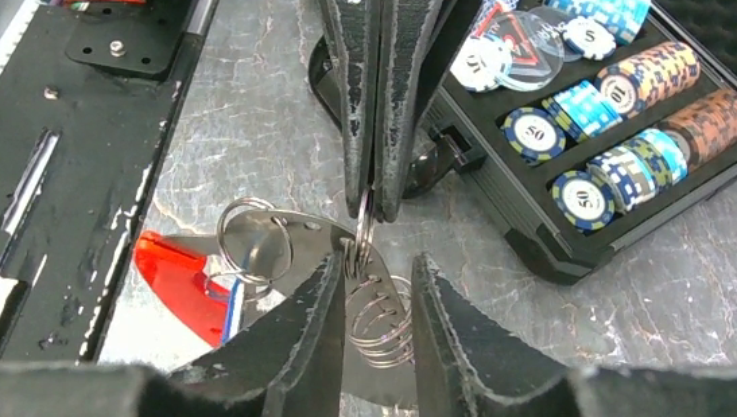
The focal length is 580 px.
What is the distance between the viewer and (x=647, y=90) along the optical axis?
38.1 centimetres

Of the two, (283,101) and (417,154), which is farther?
(283,101)

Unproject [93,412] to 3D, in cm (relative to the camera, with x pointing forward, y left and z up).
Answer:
(3.3, 1.5, -1.1)

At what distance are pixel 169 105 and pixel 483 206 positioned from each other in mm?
225

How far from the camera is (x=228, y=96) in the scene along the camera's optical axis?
16.26 inches

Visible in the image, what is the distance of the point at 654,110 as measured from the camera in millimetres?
387

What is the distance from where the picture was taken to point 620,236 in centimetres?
33.7

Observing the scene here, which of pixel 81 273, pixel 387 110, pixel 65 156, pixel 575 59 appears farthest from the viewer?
pixel 575 59

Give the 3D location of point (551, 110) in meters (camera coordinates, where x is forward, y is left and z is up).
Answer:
(0.369, -0.118, 0.063)

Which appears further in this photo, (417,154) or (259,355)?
(417,154)

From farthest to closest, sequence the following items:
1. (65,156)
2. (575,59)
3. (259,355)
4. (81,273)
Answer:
(575,59), (65,156), (81,273), (259,355)

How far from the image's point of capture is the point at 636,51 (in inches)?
16.25

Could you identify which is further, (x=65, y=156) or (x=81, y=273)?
(x=65, y=156)

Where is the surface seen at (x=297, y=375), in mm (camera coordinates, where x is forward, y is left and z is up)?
(75, 9, -21)

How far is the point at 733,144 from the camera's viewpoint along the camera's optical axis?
15.26 inches

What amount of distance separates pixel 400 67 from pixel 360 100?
0.039ft

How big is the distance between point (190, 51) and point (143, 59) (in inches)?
1.39

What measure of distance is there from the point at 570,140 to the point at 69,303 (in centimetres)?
31.4

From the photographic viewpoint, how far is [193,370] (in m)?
0.08

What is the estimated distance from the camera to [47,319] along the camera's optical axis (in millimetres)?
321

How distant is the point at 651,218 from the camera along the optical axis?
347 millimetres

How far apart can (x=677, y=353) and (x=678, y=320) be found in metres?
0.02
